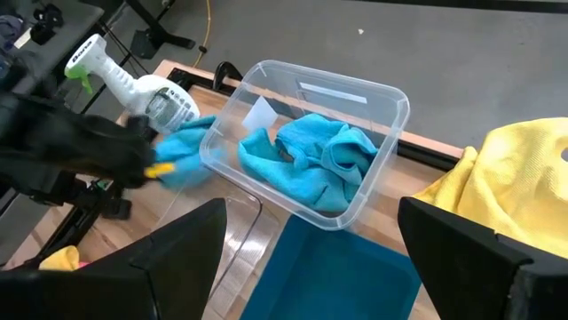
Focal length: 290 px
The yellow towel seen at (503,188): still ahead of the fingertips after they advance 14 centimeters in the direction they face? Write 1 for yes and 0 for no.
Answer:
1
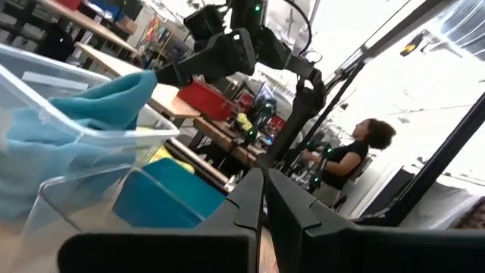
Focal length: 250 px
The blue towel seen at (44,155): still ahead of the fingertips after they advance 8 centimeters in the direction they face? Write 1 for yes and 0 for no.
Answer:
1
